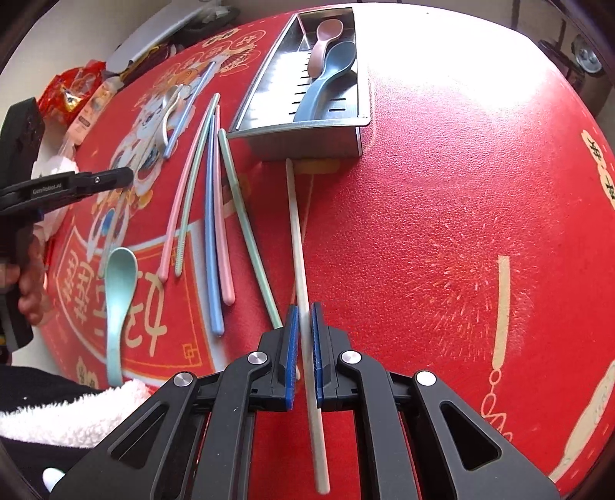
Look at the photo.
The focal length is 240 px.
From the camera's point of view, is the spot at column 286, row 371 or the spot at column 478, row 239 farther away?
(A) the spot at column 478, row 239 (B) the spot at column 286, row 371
A
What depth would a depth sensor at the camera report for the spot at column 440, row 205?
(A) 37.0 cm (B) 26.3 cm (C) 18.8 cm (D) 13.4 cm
D
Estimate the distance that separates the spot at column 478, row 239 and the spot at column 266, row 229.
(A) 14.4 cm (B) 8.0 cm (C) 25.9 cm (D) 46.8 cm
A
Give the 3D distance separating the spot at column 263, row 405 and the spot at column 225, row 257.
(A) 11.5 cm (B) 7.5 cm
A
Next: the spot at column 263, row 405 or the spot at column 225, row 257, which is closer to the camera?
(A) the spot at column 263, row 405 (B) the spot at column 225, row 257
A
